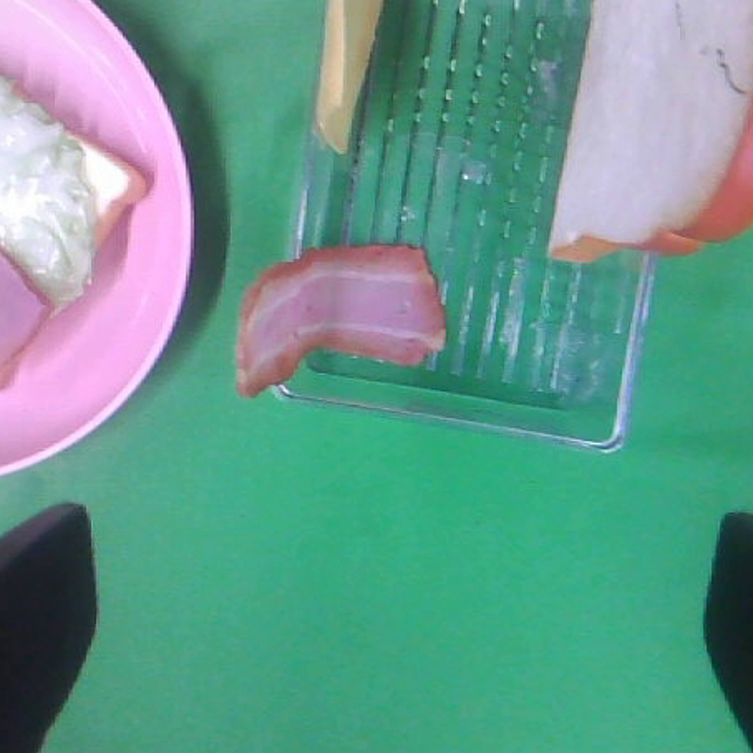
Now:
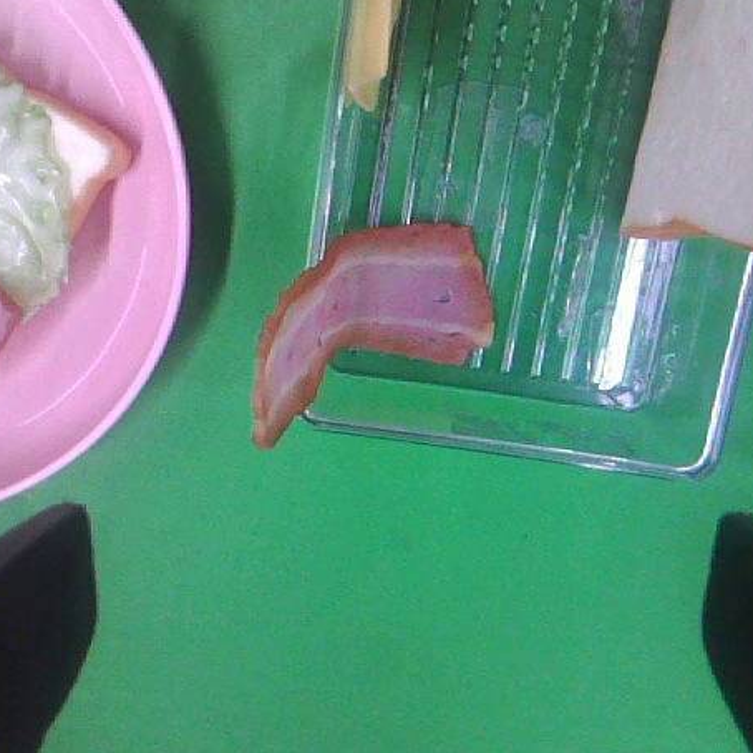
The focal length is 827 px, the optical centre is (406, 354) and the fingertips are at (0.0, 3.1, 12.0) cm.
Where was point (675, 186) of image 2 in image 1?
[582, 210]
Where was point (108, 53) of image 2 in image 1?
[132, 103]
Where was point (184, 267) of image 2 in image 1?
[186, 272]
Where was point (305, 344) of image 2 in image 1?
[282, 327]
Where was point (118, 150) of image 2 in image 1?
[136, 179]
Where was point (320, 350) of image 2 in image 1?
[297, 341]
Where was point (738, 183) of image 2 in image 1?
[621, 198]
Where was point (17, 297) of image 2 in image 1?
[49, 295]
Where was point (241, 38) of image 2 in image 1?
[238, 96]
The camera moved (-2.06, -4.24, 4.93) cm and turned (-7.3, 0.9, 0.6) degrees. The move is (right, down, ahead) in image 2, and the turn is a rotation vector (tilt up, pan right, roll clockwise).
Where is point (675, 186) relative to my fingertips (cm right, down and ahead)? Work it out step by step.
In image 1: (582, 210)
Lens distortion: small
Corrected for the turn = (582, 210) rotated by (7.3, -0.9, -0.6) degrees = (572, 97)
Disparity in x = 572 - 675 = -103 px
Pixels from centre = 572 - 406 = 166 px
Depth = (focal length * move right - pixels from centre * move ahead) / disparity = (827 * (-2.06) - 166 * 4.93) / (-103) = (-1703.62 - 818.38) / (-103) = -2522 / (-103) = 24.5 cm
Right of the camera = (x - centre x) * depth / focal length = (675 - 406) * 24.5 / 827 = 8.0 cm
Down from the camera = (y - centre y) * depth / focal length = (186 - 354) * 24.5 / 827 = -5.0 cm
Offset = (right, down, depth) - fingertips = (8.0, -5.0, 24.5) - (0.0, 3.1, 12.0) = (8.0, -8.1, 12.5) cm
Would closing now pinch that exact spot? no
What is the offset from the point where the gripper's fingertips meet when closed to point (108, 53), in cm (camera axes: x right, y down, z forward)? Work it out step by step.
In image 1: (132, 103)
Lens distortion: small
Corrected for the turn = (132, 103) rotated by (7.3, -0.9, -0.6) degrees = (100, -16)
Disparity in y = -16 - 53 = -69 px
Pixels from centre = -16 - 354 = -370 px
Depth = (focal length * move down - pixels from centre * move ahead) / disparity = (827 * (-4.24) - (-370) * 4.93) / (-69) = (-3506.48 - (-1824.1)) / (-69) = -1682.38 / (-69) = 24.4 cm
Right of the camera ≈ -8.7 cm
Down from the camera ≈ -8.8 cm
Offset = (right, down, depth) - fingertips = (-8.7, -8.8, 24.4) - (0.0, 3.1, 12.0) = (-8.7, -11.9, 12.4) cm
Would closing now pinch that exact spot? no
